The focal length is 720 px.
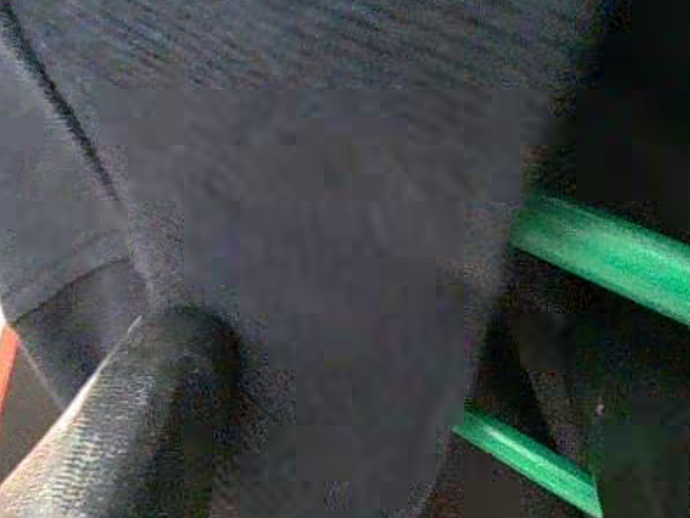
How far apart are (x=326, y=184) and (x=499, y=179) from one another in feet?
0.06

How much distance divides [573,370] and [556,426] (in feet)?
0.06

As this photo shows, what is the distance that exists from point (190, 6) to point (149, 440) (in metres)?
0.04

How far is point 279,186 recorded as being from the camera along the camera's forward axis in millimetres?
76

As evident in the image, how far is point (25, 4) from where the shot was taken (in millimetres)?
82

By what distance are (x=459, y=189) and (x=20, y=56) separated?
0.188 ft

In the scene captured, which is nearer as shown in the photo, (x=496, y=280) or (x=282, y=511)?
(x=496, y=280)

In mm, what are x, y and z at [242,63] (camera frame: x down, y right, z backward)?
(-19, -10, -69)

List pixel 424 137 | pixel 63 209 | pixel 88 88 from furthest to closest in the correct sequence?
pixel 63 209
pixel 88 88
pixel 424 137

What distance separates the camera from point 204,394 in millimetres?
80

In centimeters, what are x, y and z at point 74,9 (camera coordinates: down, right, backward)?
(-2.7, -2.9, -7.7)

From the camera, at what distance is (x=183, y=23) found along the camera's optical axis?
0.07 meters

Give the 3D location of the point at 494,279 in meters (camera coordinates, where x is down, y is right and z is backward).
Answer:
(0.002, 0.015, -0.071)

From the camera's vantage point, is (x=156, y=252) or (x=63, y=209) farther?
(x=63, y=209)

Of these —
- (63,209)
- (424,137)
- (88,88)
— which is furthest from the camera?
(63,209)

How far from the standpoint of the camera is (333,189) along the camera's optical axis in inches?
2.86

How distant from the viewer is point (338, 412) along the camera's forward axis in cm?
8.9

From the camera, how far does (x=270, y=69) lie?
6.8 cm

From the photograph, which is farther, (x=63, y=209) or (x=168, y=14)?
(x=63, y=209)

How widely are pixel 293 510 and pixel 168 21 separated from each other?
6.5cm

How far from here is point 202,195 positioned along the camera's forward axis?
0.274ft

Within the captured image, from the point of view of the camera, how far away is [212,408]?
83 mm
